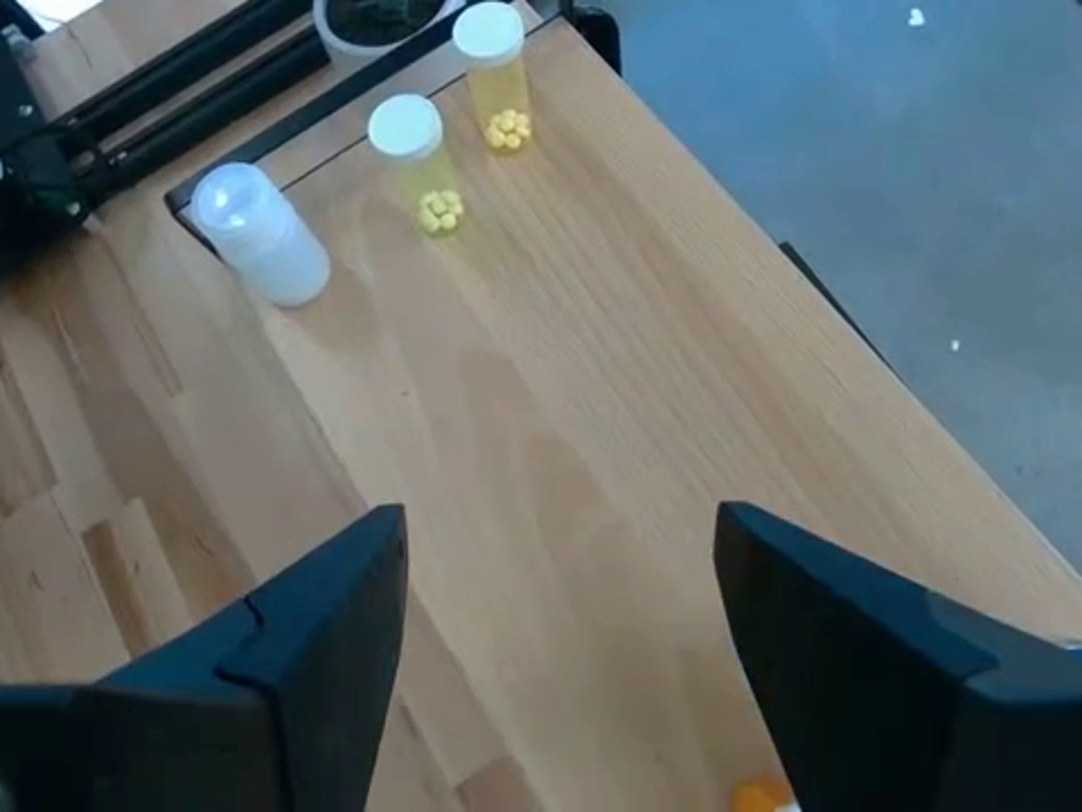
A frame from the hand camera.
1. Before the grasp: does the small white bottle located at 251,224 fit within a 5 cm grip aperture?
yep
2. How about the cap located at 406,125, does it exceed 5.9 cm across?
nope
